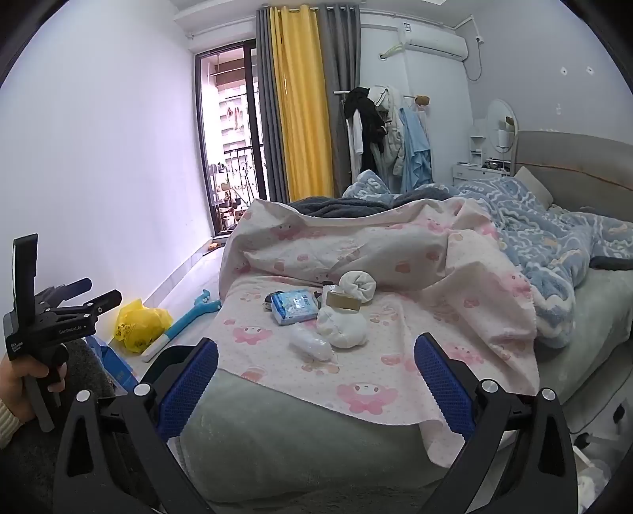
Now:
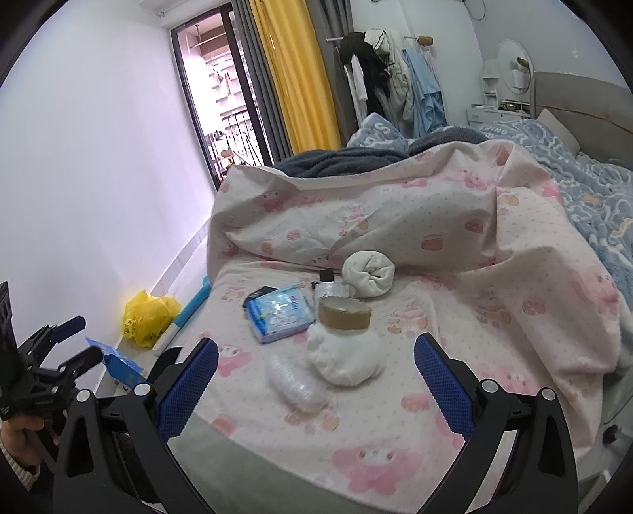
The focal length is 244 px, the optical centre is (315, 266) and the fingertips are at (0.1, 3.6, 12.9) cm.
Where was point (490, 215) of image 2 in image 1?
[443, 248]
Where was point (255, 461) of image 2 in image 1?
[278, 396]
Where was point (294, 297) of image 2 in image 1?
[305, 296]
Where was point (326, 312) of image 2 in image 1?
[333, 297]
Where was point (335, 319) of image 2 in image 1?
[338, 302]
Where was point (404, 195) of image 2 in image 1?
[385, 234]
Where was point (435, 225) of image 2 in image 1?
[405, 254]
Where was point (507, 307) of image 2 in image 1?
[455, 309]
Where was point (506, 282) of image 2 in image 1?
[452, 291]
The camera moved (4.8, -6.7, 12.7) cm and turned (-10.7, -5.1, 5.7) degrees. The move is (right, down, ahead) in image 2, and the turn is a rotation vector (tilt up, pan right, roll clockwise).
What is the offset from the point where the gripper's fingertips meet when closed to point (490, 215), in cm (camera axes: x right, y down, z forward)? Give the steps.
Match in image 1: (443, 248)
Lens distortion: too large to triangulate
Estimated depth ≈ 23.0 cm
Right of the camera ≈ 20.7 cm
Down from the camera ≈ -6.1 cm
Offset = (right, down, depth) - fingertips = (20.7, -6.1, 23.0) - (0.1, 3.6, 12.9) = (20.6, -9.7, 10.1) cm
Between the fingers? no
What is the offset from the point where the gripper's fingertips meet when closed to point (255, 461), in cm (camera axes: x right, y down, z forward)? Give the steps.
Match in image 1: (278, 396)
Lens distortion: too large to triangulate
Estimated depth ≈ 16.2 cm
Right of the camera ≈ -5.5 cm
Down from the camera ≈ 17.5 cm
Offset = (right, down, depth) - fingertips = (-5.5, 17.5, 16.2) - (0.1, 3.6, 12.9) = (-5.6, 13.9, 3.3) cm
Between the fingers? no
